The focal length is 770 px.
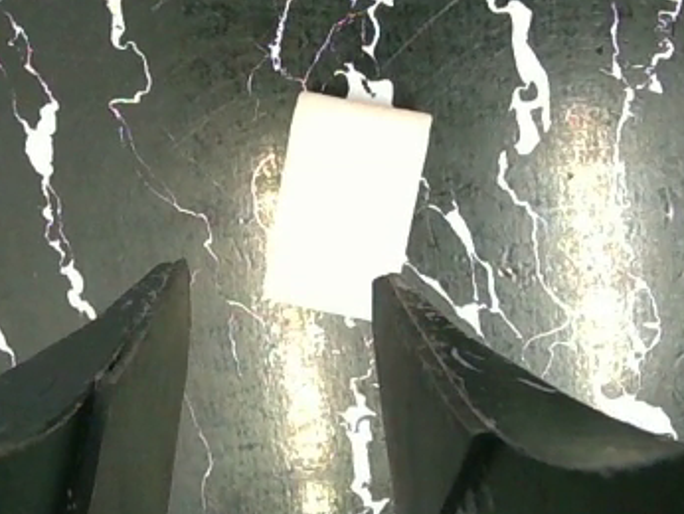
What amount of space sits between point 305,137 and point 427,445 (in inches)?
6.05

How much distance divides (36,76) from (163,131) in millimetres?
52

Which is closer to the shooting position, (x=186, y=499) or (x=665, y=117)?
(x=665, y=117)

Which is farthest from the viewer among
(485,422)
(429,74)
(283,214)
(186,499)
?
(186,499)

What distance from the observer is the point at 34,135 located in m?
0.280

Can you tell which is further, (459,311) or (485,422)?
(459,311)

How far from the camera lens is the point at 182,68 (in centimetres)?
27.1

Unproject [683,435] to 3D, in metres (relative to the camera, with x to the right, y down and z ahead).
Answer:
(0.122, 0.063, 0.289)

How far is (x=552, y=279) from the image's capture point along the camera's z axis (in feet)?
0.920

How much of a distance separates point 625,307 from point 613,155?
54mm

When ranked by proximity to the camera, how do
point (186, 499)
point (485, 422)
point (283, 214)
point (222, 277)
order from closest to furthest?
point (485, 422) → point (283, 214) → point (222, 277) → point (186, 499)

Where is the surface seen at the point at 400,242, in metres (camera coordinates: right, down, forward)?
(0.018, -0.005, 0.246)

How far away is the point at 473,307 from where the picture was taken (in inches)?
11.19

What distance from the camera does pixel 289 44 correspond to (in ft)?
0.877

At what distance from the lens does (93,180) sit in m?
0.282

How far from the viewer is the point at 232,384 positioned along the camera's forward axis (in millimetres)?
296

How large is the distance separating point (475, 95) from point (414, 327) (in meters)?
0.171

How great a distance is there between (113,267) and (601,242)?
17.8 cm

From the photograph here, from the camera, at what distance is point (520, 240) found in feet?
0.912

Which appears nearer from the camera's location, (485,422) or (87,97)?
(485,422)

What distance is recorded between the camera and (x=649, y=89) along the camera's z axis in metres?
0.264

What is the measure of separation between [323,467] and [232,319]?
6.7cm

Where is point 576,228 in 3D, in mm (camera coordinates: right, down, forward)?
(82, -10, 276)
